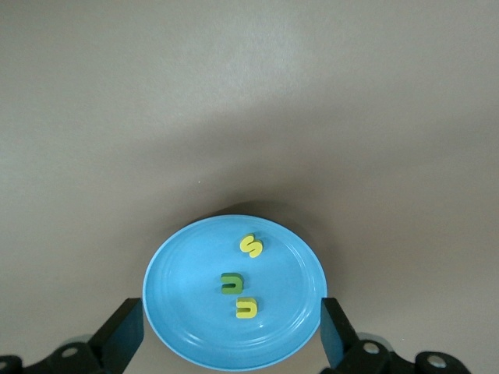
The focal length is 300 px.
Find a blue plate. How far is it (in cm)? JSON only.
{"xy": [189, 313], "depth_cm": 34.8}
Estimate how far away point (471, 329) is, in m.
0.369
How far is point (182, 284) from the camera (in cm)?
33.8
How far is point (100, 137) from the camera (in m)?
0.295
